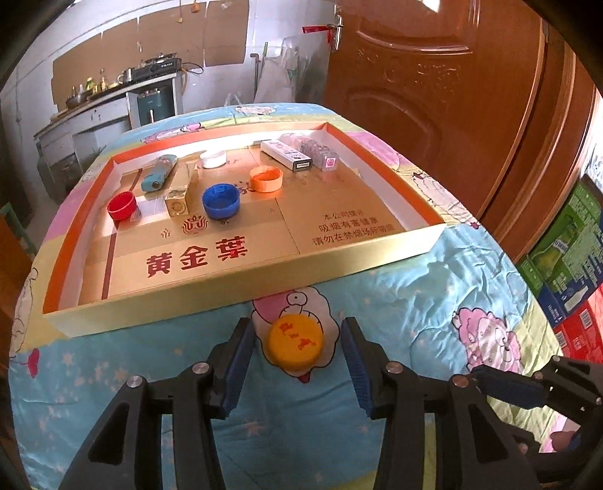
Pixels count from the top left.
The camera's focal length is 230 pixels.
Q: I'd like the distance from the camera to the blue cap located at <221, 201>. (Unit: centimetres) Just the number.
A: 17.5
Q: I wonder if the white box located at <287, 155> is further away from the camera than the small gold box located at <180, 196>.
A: yes
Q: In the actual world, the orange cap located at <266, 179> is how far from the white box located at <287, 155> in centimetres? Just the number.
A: 5.4
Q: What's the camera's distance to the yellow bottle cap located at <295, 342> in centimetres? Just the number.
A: 11.2
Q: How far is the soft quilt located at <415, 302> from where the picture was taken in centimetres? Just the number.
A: 14.4
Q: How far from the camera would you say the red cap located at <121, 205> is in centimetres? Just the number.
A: 16.5
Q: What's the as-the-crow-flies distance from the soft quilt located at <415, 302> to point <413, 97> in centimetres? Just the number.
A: 63.9
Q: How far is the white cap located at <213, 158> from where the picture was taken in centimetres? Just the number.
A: 22.3
